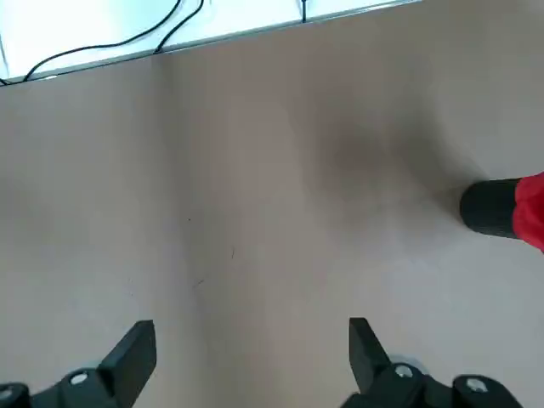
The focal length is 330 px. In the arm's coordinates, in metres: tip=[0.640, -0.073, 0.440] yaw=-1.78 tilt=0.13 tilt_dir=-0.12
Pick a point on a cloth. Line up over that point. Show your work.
Cloth: pixel (529, 190)
Going straight down, the gripper lands at: (272, 238)
Offset right in the picture ≈ 0.238 m
Offset up in the picture ≈ 0.068 m
Picture right, in the arm's axes = (cos(yaw), sin(yaw)) = (cos(-1.78), sin(-1.78)) = (-0.208, -0.978)
Picture up, in the arm's axes = (-sin(yaw), cos(yaw)) = (0.978, -0.208)
Move = offset right × picture right + offset up × picture up = 0.238 × (-0.208, -0.978) + 0.068 × (0.978, -0.208) = (0.017, -0.247) m
Goal = tip + move = (0.640, -0.073) + (0.017, -0.247) = (0.657, -0.320) m
Distance to move = √(0.017² + (-0.247)²) = 0.248 m
Lined up to begin with (within 0.02 m)? 0.248 ≥ 0.02, so no
